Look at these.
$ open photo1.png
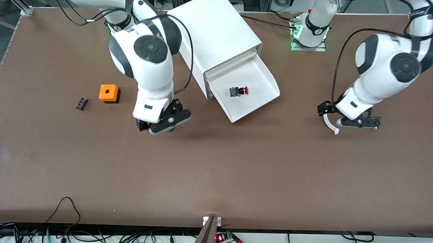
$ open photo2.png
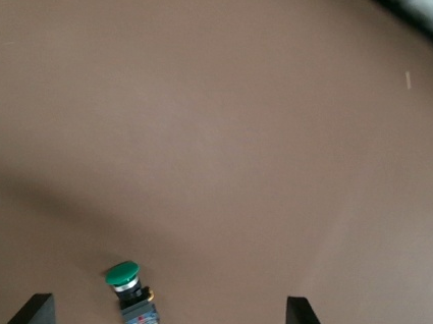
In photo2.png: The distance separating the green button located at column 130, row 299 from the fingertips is 0.291 m.
